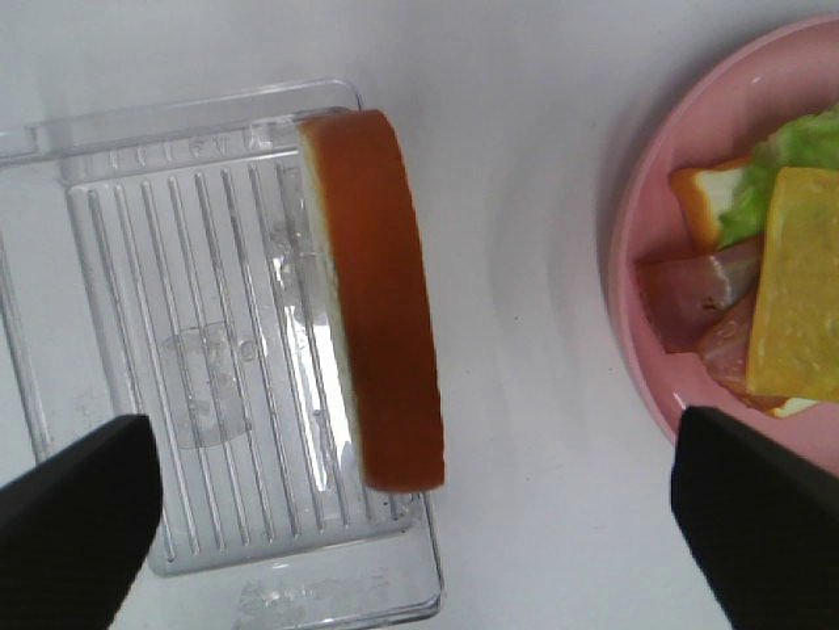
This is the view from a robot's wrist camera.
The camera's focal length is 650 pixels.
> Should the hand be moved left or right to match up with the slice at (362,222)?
Left.
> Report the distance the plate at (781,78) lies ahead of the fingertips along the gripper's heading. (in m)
0.178 m.
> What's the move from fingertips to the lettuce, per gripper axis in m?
Right: 0.152 m, up: 0.035 m, forward: 0.152 m.
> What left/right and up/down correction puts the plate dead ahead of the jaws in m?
Right: 0.153 m, up: 0.057 m.
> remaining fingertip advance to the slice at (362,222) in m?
0.035 m.
